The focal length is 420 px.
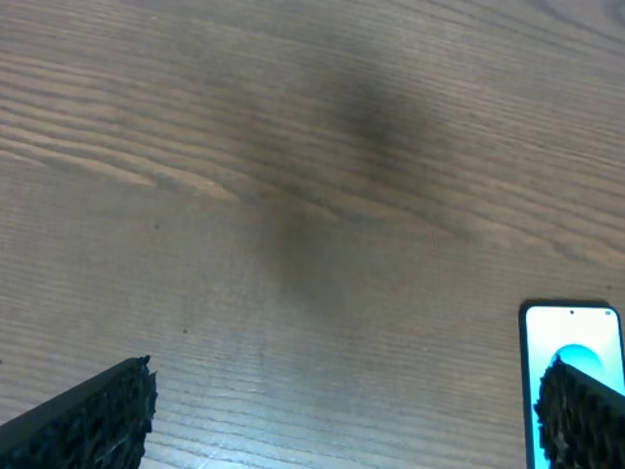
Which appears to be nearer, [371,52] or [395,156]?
[395,156]

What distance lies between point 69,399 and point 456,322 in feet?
0.872

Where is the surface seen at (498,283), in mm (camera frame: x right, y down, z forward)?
(138, 36, 303)

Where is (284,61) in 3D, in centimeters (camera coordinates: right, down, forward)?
(-2.2, -13.8, 34.0)

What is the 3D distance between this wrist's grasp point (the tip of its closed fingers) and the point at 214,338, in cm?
21.1

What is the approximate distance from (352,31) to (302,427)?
1.005 ft

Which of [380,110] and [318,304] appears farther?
[380,110]

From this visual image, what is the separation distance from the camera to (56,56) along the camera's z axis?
335 mm

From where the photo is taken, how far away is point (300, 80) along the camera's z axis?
0.337 m

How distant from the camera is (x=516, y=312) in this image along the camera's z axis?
11.76 inches

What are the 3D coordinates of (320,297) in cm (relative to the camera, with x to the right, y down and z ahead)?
(0.7, 4.4, 29.8)

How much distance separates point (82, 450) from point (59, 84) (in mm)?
328

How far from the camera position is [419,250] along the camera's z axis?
1.009ft

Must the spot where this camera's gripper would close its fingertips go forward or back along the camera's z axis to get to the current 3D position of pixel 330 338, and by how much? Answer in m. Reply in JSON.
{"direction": "forward", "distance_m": 0.196}

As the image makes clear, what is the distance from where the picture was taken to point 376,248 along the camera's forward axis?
30.7cm

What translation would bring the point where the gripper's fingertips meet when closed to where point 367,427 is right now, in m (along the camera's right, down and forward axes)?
(0.029, 0.095, 0.184)

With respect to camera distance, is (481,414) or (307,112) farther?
(307,112)

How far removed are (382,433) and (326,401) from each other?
4.3 centimetres

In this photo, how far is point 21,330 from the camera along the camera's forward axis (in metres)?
0.288

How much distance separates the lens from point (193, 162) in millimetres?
318

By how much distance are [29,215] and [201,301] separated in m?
0.132

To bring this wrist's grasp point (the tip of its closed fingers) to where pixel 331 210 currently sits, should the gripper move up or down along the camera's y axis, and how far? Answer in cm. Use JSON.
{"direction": "up", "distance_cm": 5.2}

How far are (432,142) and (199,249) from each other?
0.194 m

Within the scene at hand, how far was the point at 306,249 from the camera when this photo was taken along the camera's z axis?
30.5cm

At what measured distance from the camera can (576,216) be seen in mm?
318
